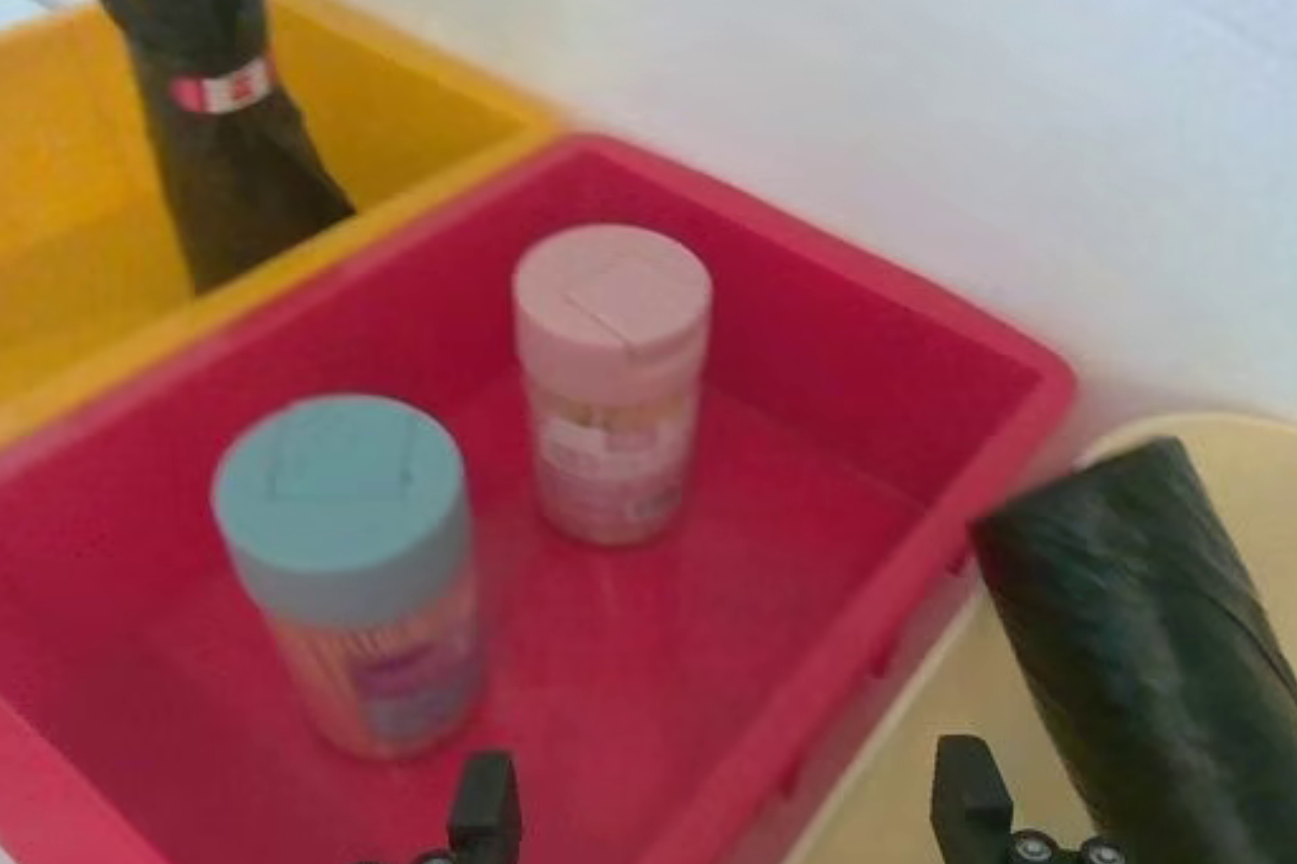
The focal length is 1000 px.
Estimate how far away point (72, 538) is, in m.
0.23
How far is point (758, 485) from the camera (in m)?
0.31
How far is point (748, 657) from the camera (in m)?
0.28
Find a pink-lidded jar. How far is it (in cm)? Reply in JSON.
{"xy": [611, 297], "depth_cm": 24.5}
